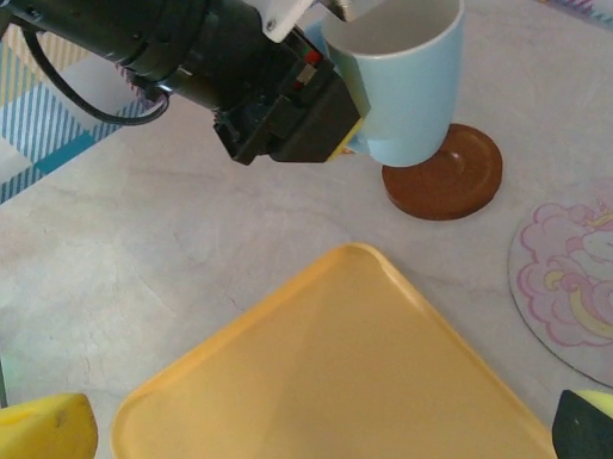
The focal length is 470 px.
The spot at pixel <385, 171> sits 45.1 cm from the camera.
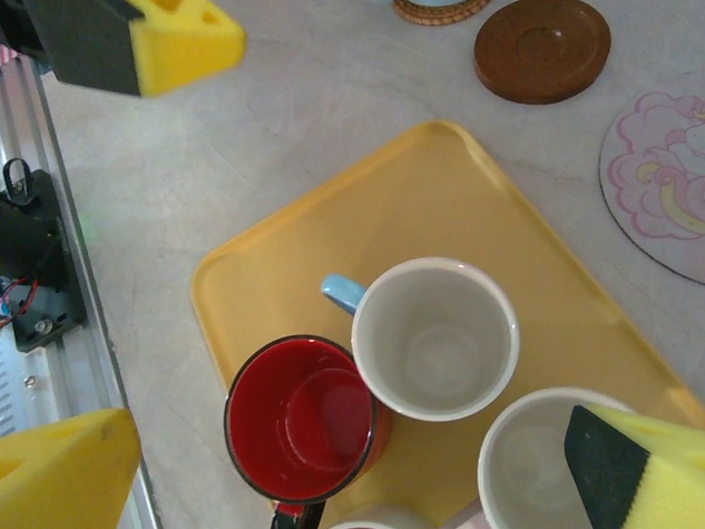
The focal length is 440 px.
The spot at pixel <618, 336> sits 29.2 cm from the camera.
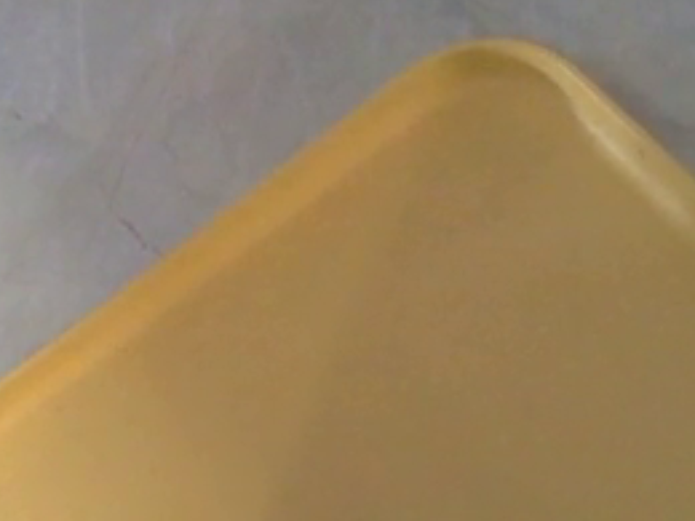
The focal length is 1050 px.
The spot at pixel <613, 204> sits 29.1 cm from the camera.
